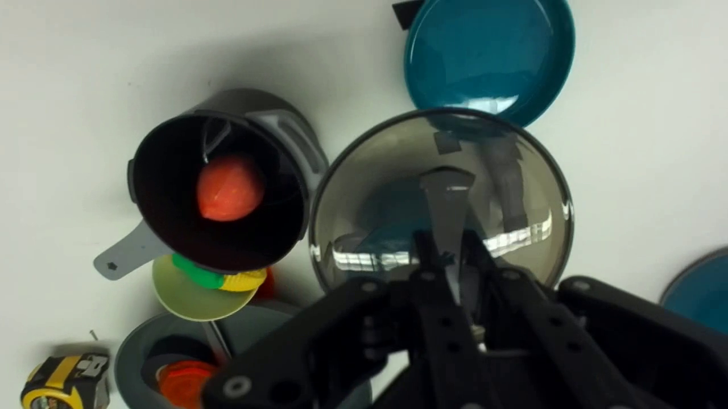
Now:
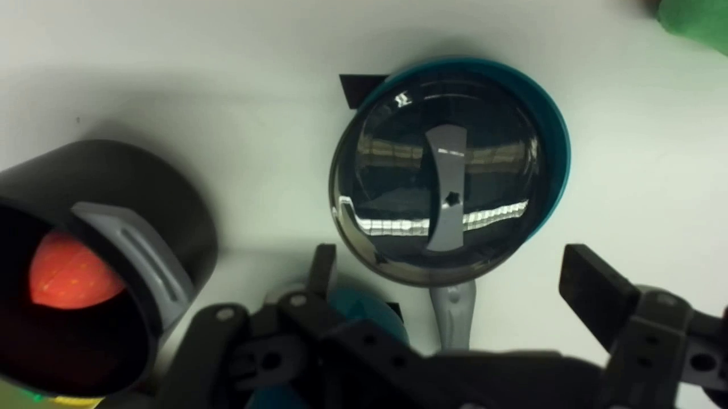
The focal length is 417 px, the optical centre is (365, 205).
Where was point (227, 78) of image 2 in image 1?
[311, 26]
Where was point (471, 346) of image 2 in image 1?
[525, 214]
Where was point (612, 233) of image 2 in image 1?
[619, 89]
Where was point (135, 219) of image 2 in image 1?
[285, 116]
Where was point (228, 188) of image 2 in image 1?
[321, 114]
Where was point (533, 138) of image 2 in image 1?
[542, 16]
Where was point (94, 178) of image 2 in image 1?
[243, 105]
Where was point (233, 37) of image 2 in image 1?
out of view
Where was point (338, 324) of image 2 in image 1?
on the gripper
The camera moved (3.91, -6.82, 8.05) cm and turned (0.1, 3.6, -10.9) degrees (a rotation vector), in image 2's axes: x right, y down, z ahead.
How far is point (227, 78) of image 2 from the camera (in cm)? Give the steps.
In image 1: (311, 26)
Lens distortion: small
Without the rotation = (311, 26) rotated by (-0.1, -3.6, 10.9) degrees = (319, 16)
Disparity in x = 319 - 227 = 92 px
Pixels from centre = 319 - 365 = -46 px
Depth = (focal length * move right - pixels from centre * move ahead) / disparity = (417 * 3.91 - (-46) * 8.05) / 92 = (1630.47 - (-370.3)) / 92 = 2000.77 / 92 = 21.7 cm
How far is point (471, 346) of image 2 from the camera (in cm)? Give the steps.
In image 1: (525, 214)
Lens distortion: small
Without the rotation = (525, 214) rotated by (-0.1, -3.6, 10.9) degrees = (491, 242)
Disparity in y = 242 - 346 = -104 px
Pixels from centre = 242 - 205 = 37 px
Depth = (focal length * move down - pixels from centre * move ahead) / disparity = (417 * (-6.82) - 37 * 8.05) / (-104) = (-2843.94 - 297.85) / (-104) = -3141.79 / (-104) = 30.2 cm
